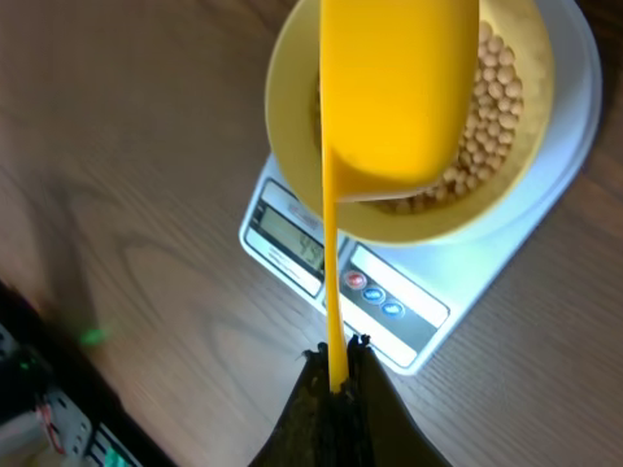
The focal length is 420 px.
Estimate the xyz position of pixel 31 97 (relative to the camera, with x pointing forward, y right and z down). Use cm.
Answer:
(41.4, -27.0, -13.1)

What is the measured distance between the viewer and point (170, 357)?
384 millimetres

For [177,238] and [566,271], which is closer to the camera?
[566,271]

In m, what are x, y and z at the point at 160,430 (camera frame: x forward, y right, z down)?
(0.411, -0.145, 0.189)

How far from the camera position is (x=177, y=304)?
1.208ft

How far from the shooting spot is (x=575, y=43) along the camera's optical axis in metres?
0.170

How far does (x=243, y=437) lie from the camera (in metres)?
0.358

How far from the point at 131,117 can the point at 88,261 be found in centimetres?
15.3

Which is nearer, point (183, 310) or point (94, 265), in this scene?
point (183, 310)

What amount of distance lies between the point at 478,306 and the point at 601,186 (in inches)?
3.63

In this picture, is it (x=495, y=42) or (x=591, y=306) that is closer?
(x=495, y=42)

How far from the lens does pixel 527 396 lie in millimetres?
241

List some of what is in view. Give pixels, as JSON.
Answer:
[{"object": "bowl", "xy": [505, 171]}, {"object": "yellow scoop", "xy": [397, 90]}]

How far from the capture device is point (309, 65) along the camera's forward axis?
0.655 ft

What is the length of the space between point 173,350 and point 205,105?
0.215 meters

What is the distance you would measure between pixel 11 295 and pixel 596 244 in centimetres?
57.4

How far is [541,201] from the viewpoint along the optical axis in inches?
7.71

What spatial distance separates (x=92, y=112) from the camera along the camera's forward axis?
37.7 cm
